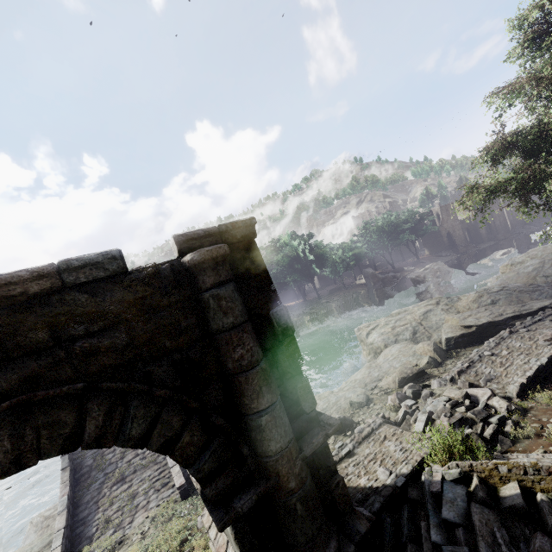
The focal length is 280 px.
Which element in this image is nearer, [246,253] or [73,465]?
[246,253]

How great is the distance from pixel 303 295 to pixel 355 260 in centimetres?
1383

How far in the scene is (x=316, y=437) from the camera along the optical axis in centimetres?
444

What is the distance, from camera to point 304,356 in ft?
87.7

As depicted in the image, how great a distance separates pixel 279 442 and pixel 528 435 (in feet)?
19.9

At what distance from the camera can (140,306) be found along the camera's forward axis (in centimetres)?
366

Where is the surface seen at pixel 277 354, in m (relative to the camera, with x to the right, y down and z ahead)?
(0.02, 1.29, 4.58)

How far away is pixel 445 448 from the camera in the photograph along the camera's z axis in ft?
19.9

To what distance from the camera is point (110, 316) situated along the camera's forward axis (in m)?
3.48

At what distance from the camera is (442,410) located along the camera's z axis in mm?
7367

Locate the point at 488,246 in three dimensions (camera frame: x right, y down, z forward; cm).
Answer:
(4644, -650, 6028)

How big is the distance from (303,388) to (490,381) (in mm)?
7329

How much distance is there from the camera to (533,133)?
11688 mm

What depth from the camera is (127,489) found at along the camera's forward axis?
10953 mm

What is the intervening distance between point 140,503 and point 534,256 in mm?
29992

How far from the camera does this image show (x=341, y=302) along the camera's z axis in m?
43.2

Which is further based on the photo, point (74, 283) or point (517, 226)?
point (517, 226)

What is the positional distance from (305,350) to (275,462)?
81.9ft

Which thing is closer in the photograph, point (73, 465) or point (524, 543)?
point (524, 543)

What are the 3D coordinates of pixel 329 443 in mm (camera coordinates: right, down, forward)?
(1712, 5328, 8766)

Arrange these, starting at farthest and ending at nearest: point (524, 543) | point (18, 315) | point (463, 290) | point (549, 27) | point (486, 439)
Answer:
point (463, 290)
point (549, 27)
point (486, 439)
point (524, 543)
point (18, 315)

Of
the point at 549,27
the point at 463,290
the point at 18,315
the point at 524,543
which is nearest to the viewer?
the point at 18,315

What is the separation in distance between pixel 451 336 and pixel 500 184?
23.1 ft
